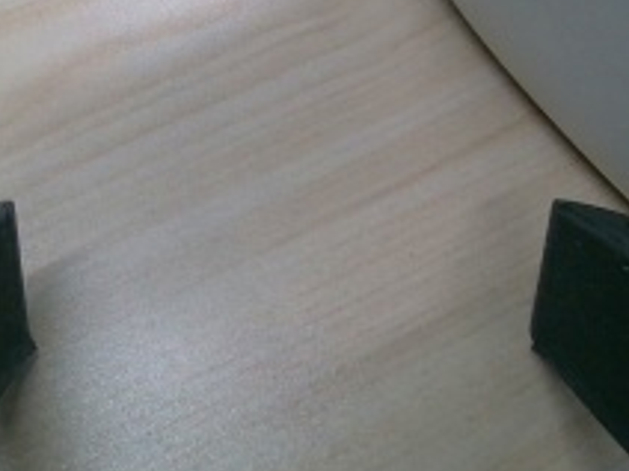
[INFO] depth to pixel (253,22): 6 inches.
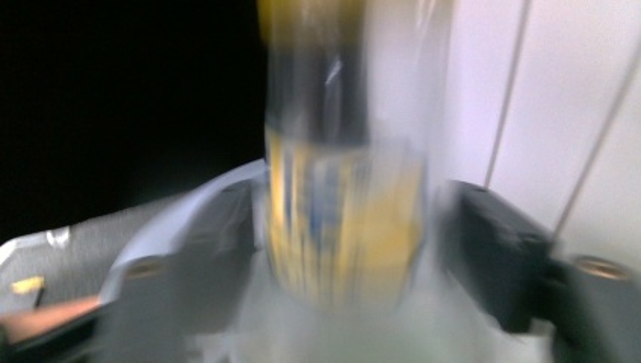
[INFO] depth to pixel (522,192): 5 inches.
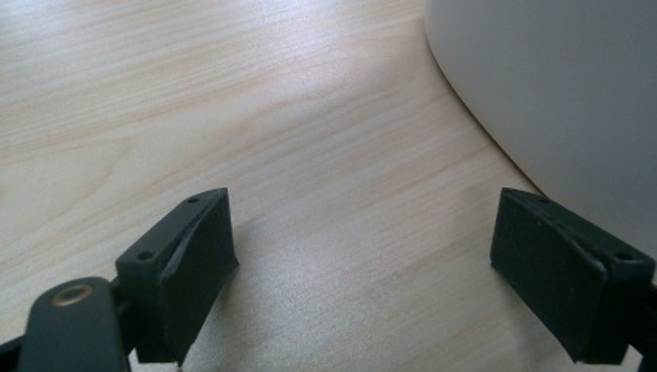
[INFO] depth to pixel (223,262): 4 inches.
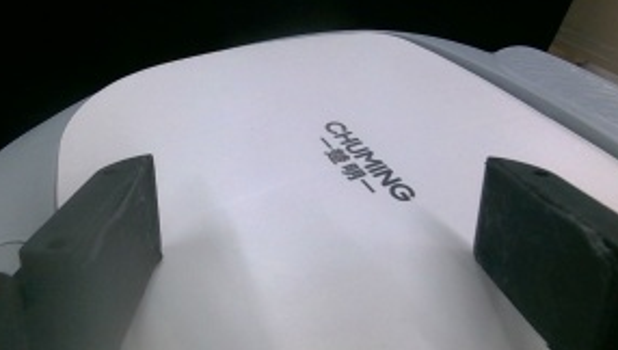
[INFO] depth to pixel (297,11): 53 inches.
